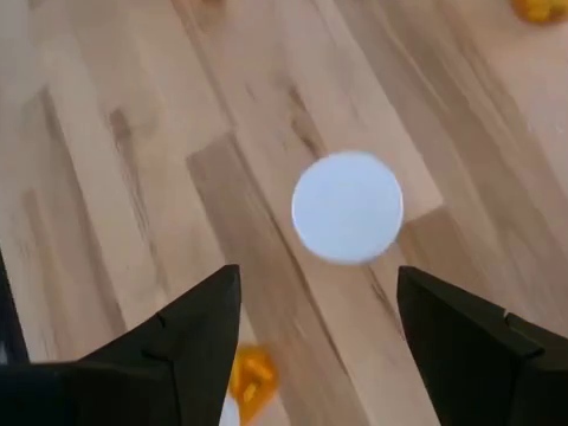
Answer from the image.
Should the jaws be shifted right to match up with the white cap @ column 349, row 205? yes
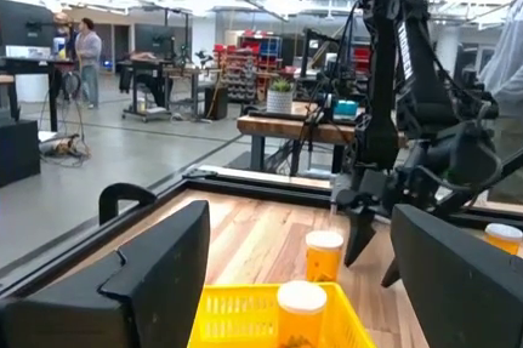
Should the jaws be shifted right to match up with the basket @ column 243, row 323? no
